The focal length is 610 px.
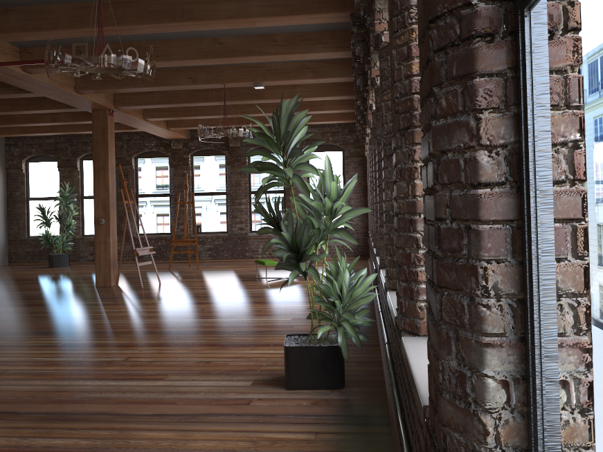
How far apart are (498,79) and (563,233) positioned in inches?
15.1

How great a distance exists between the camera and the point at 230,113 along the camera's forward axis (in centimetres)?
1182

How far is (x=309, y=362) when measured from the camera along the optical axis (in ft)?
14.2

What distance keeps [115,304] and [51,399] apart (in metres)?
4.39

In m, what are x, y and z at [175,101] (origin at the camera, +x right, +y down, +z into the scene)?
(-2.16, -2.13, 10.42)

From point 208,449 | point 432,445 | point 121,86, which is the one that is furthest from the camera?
point 121,86

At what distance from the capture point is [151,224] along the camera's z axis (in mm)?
15675

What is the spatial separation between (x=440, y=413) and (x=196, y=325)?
5.68 meters

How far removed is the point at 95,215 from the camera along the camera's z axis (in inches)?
418

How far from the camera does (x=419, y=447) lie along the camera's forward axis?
2.02m

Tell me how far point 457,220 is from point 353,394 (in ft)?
10.1

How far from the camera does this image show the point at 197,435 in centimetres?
353

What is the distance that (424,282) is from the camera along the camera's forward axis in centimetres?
275

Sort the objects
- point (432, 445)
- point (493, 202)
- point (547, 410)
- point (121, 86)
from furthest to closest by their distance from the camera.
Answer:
point (121, 86), point (432, 445), point (493, 202), point (547, 410)

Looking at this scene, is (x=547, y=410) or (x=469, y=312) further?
(x=469, y=312)

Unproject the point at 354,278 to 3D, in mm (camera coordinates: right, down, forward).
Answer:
(411, 408, 4766)

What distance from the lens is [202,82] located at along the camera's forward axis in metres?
8.88

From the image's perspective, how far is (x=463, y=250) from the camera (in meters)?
1.33

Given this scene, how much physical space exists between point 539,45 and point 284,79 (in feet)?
25.8

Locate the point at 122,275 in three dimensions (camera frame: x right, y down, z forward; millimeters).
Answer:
(-3643, 1007, 12512)

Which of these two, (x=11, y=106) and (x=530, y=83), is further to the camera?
(x=11, y=106)

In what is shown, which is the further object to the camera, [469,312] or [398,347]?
[398,347]

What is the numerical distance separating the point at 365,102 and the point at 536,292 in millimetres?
7703
